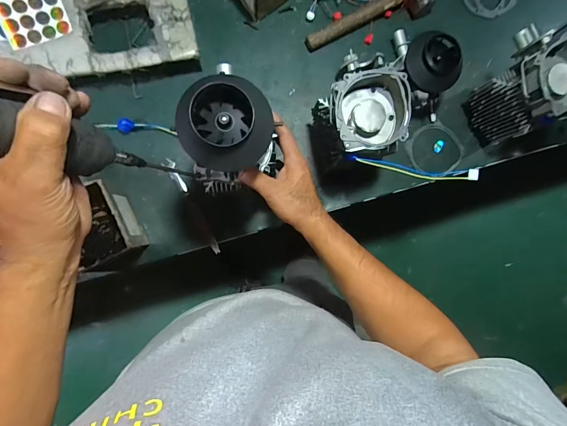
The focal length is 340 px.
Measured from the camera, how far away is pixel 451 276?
5.647 feet

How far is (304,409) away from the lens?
198 mm

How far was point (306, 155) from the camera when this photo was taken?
2.399 feet

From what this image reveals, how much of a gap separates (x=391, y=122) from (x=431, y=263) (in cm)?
143.3

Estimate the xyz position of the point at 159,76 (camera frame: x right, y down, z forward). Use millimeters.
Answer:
(-239, -264, 697)

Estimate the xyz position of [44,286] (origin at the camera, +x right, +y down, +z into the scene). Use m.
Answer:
(-0.178, 0.057, 0.260)

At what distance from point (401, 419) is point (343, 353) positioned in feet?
0.217

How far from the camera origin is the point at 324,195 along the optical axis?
2.373 ft

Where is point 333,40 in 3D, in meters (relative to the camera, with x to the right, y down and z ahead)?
(0.107, -0.353, 0.724)

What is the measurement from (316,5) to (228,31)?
18.7cm

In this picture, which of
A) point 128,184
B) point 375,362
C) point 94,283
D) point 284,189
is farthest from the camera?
point 94,283

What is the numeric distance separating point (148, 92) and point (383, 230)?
1120 mm

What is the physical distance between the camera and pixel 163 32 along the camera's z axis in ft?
2.127

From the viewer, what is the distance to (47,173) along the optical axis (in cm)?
22.8

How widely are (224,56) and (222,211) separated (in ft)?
1.007

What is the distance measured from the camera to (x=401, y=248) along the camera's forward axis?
4.867ft

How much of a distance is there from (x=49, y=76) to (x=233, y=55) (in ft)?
1.735

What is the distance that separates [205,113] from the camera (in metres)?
0.399

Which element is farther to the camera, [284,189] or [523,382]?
[284,189]

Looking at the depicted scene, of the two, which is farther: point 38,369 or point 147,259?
point 147,259

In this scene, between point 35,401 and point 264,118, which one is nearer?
point 35,401

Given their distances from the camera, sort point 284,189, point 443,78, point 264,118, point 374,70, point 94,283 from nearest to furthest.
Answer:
point 264,118, point 284,189, point 374,70, point 443,78, point 94,283

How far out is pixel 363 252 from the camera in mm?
423
